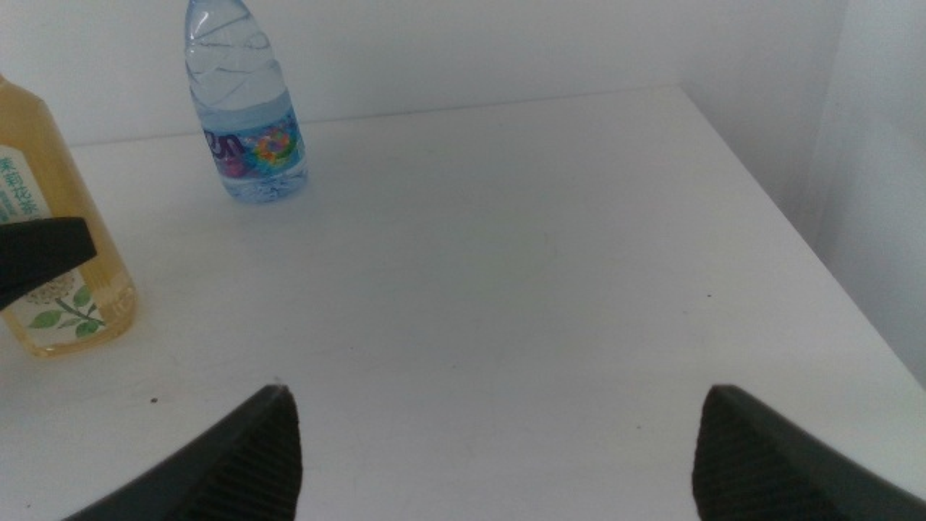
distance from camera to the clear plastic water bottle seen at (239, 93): 44.9 cm
